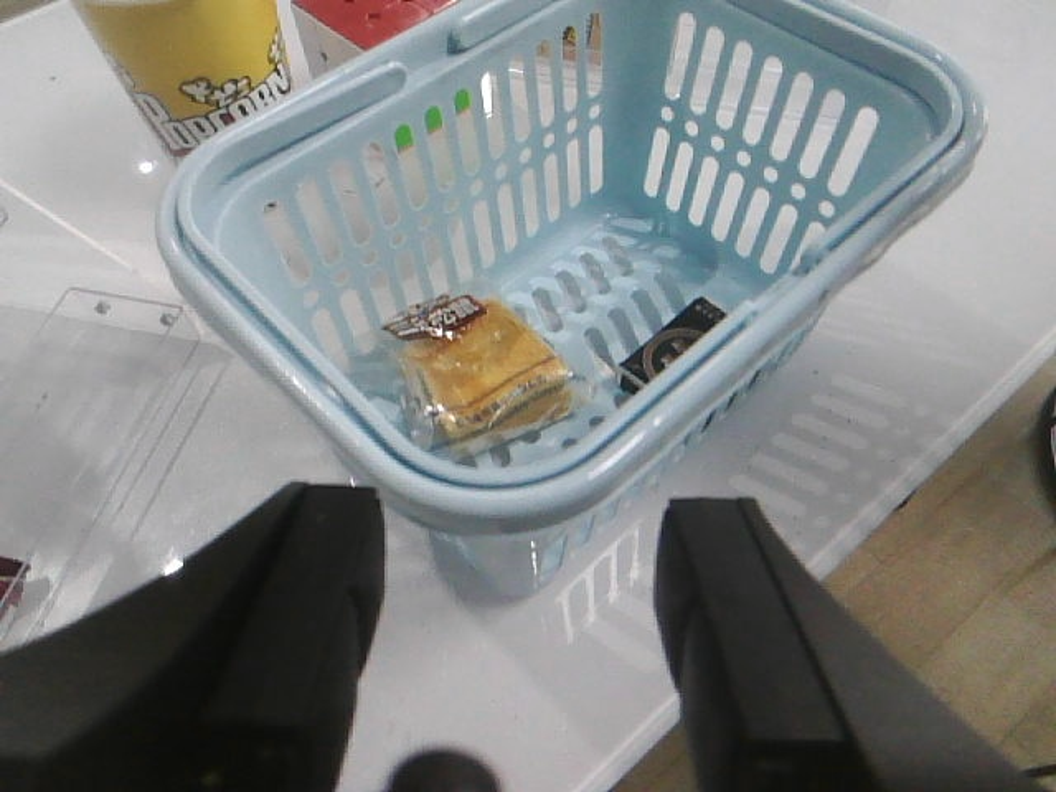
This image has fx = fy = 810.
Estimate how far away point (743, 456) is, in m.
0.453
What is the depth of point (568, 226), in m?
0.542
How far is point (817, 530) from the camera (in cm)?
42.7
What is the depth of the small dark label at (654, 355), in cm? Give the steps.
Real size ≈ 7.4 cm
Edge pixels: (621, 384), (714, 305)
Apparent size = sqrt((714 - 621)^2 + (384 - 305)^2) = 122 px
Depth = focal length * real size / apparent size = 810 * 7.4 / 122 = 49.1 cm
